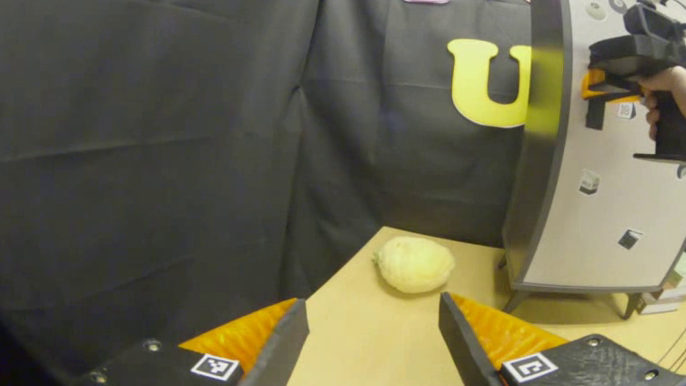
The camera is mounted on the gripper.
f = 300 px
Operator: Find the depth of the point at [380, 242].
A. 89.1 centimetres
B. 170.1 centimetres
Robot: A
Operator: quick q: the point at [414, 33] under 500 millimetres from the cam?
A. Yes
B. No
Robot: B
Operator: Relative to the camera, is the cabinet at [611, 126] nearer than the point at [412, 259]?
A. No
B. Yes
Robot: B
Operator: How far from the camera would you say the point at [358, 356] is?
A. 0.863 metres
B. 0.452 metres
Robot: B
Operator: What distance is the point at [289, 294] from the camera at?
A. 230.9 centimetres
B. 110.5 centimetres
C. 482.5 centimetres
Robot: B
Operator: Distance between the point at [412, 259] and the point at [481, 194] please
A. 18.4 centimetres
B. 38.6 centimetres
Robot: B
